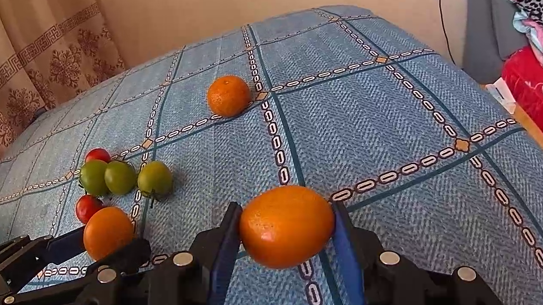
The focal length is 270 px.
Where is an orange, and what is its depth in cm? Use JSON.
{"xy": [287, 224], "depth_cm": 9.8}
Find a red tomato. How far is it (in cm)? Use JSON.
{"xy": [89, 205], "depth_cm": 17.2}
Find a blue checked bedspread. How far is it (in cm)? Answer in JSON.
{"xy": [356, 114], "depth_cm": 19.9}
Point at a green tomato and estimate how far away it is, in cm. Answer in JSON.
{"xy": [120, 174], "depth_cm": 18.9}
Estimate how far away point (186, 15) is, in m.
0.928
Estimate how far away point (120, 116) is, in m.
0.297
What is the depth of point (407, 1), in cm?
99.3
